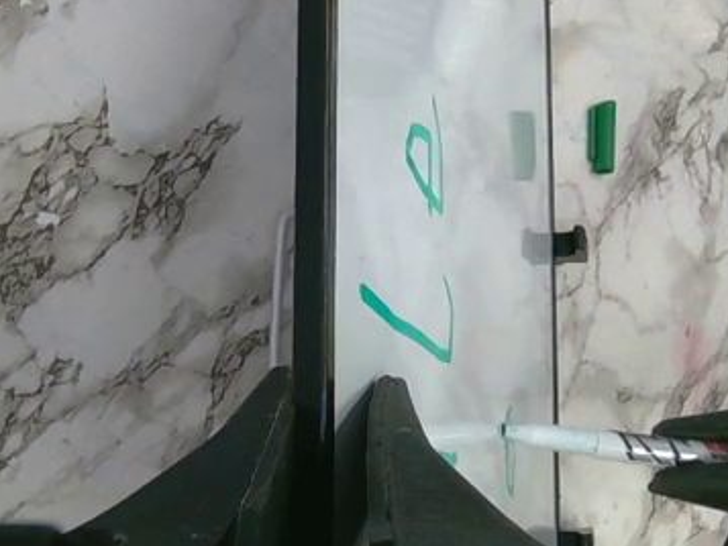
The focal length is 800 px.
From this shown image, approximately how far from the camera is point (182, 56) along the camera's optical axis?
1.117 feet

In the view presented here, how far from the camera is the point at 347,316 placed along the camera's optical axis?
0.14m

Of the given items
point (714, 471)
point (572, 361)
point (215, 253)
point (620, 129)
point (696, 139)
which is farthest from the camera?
point (696, 139)

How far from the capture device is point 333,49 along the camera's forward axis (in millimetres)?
136

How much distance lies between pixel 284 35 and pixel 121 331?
0.503 ft

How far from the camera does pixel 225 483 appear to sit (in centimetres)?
9.1

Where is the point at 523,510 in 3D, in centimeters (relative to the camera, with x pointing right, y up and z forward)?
(5.9, -8.8, 29.1)

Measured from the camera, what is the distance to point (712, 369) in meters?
0.49

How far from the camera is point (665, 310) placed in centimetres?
47.8

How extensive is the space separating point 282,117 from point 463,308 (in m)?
0.17

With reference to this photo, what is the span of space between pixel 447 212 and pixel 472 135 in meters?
0.05

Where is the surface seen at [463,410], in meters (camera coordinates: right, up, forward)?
(0.028, -0.038, 0.219)

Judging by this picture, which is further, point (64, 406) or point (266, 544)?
point (64, 406)

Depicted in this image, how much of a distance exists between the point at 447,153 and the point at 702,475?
0.13m

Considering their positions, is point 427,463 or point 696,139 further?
point 696,139

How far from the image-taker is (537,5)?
1.324ft

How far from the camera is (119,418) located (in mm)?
309

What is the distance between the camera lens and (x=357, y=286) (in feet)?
0.47

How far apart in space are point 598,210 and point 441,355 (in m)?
0.29

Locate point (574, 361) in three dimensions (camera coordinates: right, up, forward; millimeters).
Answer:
(115, -49, 435)

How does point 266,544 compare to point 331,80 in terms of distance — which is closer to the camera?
point 266,544

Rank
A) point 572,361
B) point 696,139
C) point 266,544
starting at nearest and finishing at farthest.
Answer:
1. point 266,544
2. point 572,361
3. point 696,139

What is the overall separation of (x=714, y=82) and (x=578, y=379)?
0.24m
